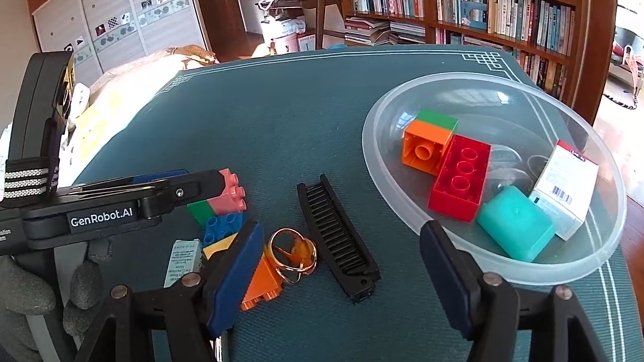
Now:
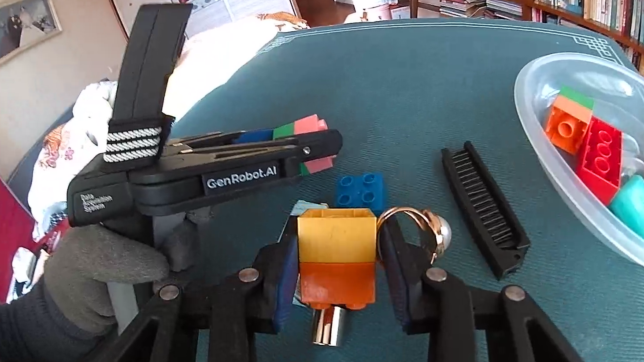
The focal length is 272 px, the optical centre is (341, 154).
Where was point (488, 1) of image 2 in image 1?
[392, 25]
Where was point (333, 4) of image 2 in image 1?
[244, 34]
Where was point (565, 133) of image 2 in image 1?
[423, 156]
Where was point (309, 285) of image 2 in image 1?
hidden
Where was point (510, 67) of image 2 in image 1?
hidden
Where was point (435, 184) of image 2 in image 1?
[294, 217]
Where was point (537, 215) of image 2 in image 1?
[394, 239]
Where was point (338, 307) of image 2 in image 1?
hidden
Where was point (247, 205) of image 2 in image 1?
[140, 247]
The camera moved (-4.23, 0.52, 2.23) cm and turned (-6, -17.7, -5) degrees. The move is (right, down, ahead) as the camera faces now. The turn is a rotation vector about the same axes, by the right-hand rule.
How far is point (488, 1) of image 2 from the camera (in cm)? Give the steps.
In image 1: (392, 25)
Lens distortion: too large to triangulate
Estimated depth ≈ 124.4 cm
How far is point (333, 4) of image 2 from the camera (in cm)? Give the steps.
In image 1: (244, 34)
Lens distortion: too large to triangulate
Estimated depth ≈ 447.8 cm
